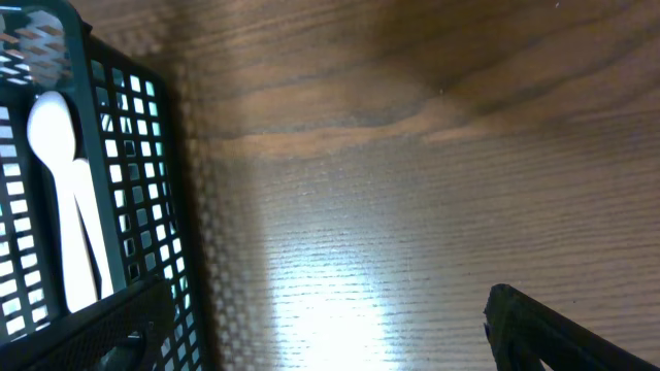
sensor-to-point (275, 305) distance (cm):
22.6
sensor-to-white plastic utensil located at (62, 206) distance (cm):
23.3
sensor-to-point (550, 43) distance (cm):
17.4
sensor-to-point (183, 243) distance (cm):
21.9
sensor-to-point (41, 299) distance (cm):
22.6
